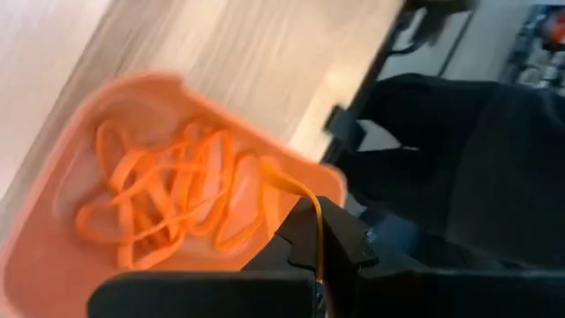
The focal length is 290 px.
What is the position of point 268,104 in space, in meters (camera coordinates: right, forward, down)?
(-0.011, 0.202, -0.040)

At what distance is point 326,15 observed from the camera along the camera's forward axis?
20.9 cm

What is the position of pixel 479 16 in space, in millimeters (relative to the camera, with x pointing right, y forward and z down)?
(1456, 2114, -1088)

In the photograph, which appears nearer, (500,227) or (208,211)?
(208,211)

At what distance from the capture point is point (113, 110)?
0.142 metres

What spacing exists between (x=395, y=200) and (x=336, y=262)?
73.2 cm

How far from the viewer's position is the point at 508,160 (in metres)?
0.570

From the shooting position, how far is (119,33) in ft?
0.443

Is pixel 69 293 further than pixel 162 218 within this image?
No

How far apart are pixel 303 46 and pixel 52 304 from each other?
0.196 metres

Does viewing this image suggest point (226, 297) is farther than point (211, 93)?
No

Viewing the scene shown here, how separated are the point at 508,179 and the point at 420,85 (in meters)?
0.322

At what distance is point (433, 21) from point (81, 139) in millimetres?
275

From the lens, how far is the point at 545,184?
0.532 m

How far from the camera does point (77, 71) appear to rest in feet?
0.426

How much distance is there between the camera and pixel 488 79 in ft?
8.545

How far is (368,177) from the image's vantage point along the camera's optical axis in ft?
2.608

